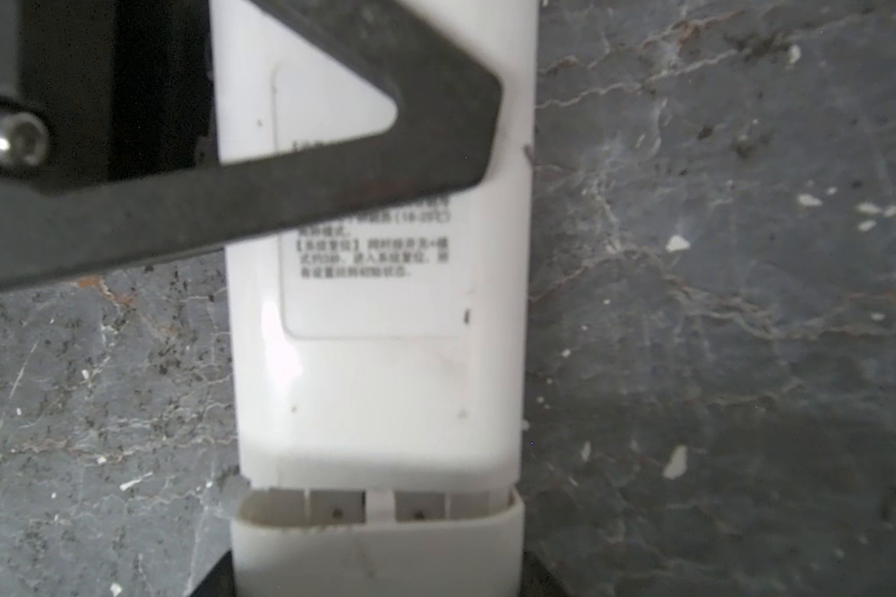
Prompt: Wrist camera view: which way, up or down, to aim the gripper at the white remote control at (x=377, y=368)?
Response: up

